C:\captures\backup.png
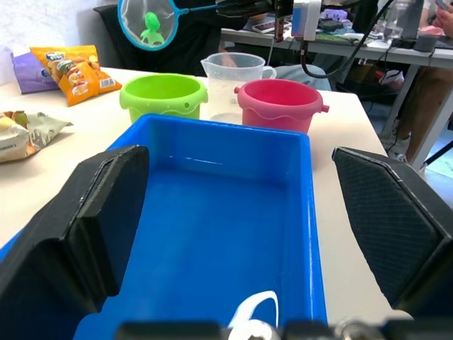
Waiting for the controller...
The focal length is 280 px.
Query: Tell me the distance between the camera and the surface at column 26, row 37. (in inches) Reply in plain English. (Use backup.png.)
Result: I'd estimate 24.9 in.
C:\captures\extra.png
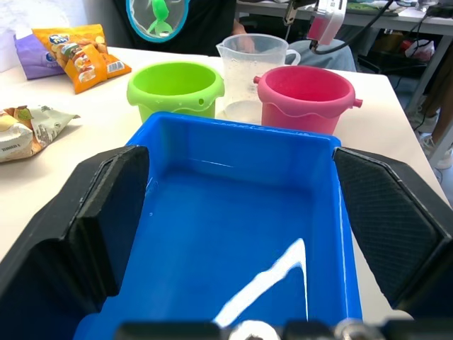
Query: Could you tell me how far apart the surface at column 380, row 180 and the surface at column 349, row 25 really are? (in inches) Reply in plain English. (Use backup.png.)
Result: Best guess: 57.3 in.
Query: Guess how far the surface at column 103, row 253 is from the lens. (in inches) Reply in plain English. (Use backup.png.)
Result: It's 2.4 in away.
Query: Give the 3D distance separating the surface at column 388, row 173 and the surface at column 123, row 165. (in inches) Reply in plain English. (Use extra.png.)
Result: It's about 2.6 in.
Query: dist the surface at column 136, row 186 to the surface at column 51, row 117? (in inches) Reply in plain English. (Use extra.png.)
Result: About 14.2 in apart.
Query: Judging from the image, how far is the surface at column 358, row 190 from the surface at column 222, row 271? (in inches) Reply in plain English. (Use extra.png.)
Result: About 6.3 in.
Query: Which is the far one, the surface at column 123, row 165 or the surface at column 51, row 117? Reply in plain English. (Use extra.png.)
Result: The surface at column 51, row 117, I'd say.
